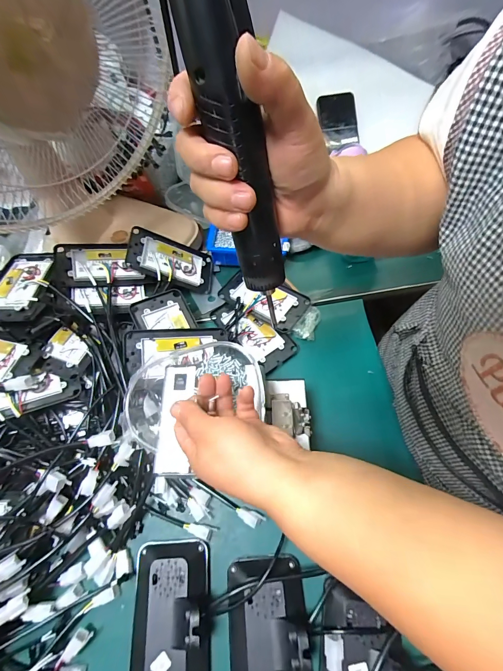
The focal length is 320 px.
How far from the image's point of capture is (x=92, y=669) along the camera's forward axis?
386 millimetres

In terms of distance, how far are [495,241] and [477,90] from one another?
0.280ft

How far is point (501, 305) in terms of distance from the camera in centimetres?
20.2

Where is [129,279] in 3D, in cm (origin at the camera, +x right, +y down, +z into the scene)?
(-20.6, -9.6, 54.1)

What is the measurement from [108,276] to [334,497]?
47.5 cm

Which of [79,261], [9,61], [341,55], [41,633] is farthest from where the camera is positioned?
[341,55]

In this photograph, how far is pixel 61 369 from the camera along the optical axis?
0.480 meters

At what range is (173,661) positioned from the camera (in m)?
0.365

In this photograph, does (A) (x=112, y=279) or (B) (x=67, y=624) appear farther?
(A) (x=112, y=279)

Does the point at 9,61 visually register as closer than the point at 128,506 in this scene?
Yes

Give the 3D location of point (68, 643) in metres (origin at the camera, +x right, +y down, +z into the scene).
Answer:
(-0.224, 0.377, 0.390)

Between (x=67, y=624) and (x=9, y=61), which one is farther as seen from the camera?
(x=67, y=624)

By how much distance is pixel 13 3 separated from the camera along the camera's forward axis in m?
0.261

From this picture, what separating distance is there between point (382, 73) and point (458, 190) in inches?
25.74

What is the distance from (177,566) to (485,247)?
1.528ft

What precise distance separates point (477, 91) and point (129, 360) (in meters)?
0.457

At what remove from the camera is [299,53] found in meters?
0.643

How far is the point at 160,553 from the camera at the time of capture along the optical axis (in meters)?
0.428

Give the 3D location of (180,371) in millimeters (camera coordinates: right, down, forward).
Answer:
(-86, 43, 386)

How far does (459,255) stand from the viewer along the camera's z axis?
0.227 m

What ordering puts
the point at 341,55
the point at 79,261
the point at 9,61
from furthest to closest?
the point at 341,55 > the point at 79,261 > the point at 9,61

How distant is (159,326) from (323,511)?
0.377m

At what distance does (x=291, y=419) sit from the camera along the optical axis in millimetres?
397
